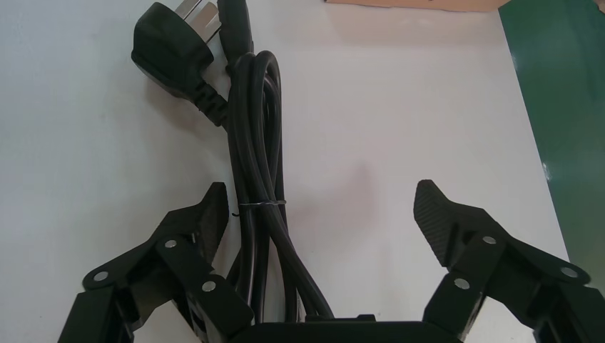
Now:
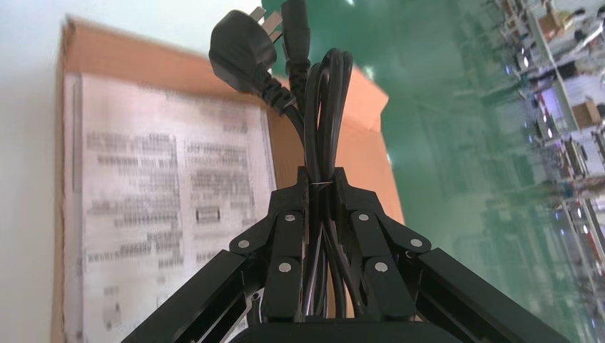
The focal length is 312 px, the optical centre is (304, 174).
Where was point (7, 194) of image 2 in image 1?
out of view
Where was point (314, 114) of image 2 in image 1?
moved
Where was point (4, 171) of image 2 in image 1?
out of view
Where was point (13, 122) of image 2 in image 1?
out of view
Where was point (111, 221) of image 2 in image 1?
out of view
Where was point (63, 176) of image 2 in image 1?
out of view
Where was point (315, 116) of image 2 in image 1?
moved
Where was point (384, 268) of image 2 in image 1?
on the gripper
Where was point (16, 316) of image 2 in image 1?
out of view
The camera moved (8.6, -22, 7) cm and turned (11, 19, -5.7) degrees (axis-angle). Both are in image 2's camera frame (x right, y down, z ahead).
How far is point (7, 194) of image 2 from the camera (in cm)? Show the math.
Same point in image 1: out of view, so can't triangulate
Estimated depth ≈ 15.9 cm
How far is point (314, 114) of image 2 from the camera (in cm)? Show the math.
Same point in image 1: it moved, so can't triangulate
Estimated depth ≈ 14.1 cm
